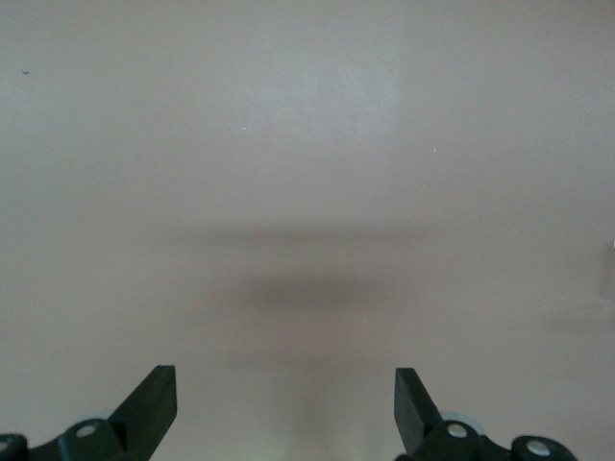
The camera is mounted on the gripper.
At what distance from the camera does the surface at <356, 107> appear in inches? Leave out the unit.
20.6
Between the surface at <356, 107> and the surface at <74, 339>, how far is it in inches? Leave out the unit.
22.9
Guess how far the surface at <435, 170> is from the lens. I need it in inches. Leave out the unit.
21.3
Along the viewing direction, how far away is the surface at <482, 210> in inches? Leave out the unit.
21.7
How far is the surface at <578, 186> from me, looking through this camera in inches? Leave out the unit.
21.3
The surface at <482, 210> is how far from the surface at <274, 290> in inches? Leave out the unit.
13.3
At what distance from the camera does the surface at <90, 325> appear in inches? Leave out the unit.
23.7
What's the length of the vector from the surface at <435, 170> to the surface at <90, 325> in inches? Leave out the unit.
23.4
